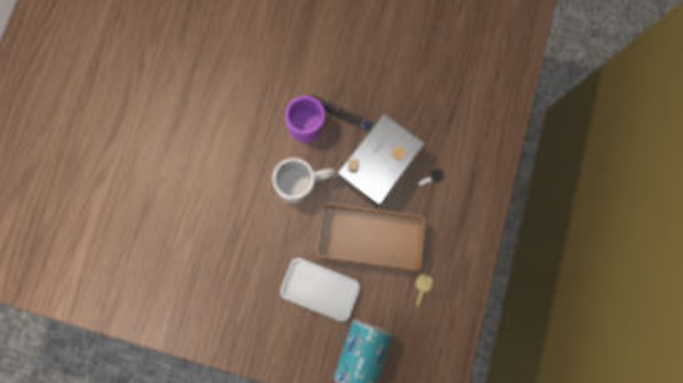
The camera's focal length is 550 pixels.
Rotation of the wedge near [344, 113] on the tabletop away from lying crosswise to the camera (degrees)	25
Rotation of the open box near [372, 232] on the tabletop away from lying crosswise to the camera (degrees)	8
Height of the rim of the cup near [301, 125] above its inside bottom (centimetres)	7
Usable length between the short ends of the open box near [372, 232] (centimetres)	18
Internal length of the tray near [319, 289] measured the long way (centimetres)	13
